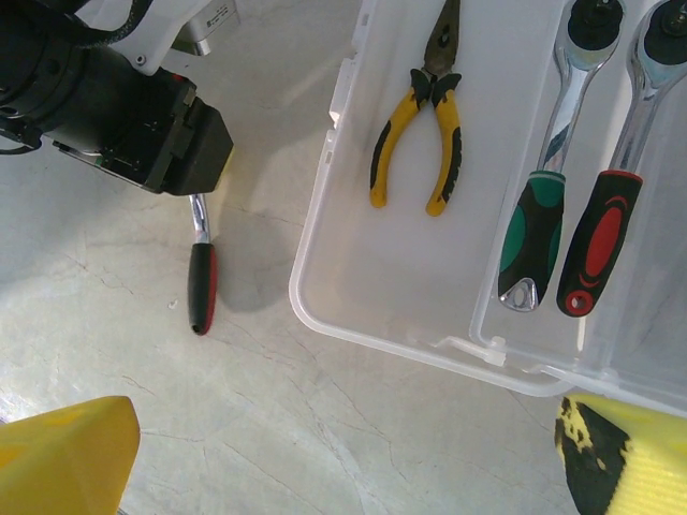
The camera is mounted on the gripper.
<question>Suppose the planner mirrors the frame horizontally. Which side, right or left, holds the red-handled ratchet at <600, 241>?</question>
<answer>Left</answer>
<question>To set a cup down as far from the green-handled ratchet at <542, 215> as possible, which side of the image should it go on, right or left?</question>
<answer>Left</answer>
<question>A vertical line starts at the photo's centre and slides sideways. To cross the green-handled ratchet at <542, 215> before reaching a side edge, which way should it slide, right or left?</question>
<answer>Right</answer>
